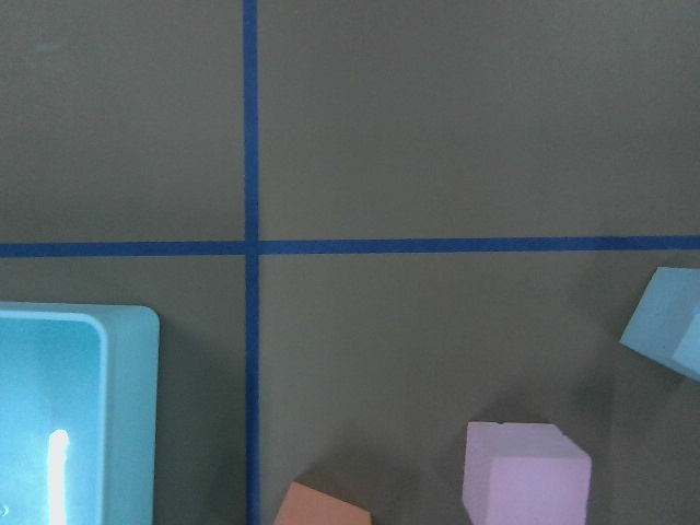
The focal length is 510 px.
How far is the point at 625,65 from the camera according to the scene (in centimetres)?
36.1

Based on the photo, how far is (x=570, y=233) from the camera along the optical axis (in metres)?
0.366

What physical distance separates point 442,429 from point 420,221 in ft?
0.497

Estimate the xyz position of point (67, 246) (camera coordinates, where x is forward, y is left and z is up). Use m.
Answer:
(0.357, 0.199, 0.013)

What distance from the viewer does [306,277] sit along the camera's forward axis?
1.187 ft

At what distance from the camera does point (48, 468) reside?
13.94 inches

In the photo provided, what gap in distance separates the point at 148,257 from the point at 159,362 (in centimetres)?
7.5

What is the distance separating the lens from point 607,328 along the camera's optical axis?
14.54 inches

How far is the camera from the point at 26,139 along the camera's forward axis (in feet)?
1.166

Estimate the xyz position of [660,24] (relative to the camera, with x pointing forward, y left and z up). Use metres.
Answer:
(0.360, -0.221, 0.171)

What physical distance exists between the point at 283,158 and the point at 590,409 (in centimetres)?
28.7

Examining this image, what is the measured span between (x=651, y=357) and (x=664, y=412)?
0.066 m

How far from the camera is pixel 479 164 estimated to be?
1.188 feet

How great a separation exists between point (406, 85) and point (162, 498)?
0.342 m

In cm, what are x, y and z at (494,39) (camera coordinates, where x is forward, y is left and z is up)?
(35.8, -10.2, 15.9)

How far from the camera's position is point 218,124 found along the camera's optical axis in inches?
14.06

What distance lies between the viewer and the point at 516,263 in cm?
36.6

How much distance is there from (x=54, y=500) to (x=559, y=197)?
1.370 ft
